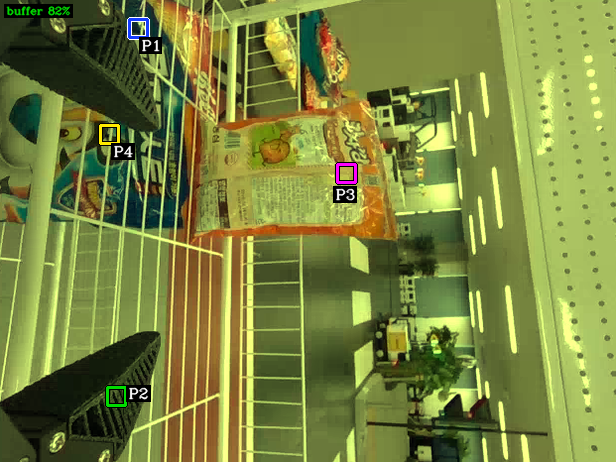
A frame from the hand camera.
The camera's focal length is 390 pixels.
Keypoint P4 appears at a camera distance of 0.423 m.
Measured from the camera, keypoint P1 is 0.435 m away.
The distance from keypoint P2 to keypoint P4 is 0.370 m.
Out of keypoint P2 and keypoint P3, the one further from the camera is keypoint P3.
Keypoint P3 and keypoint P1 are 0.283 m apart.
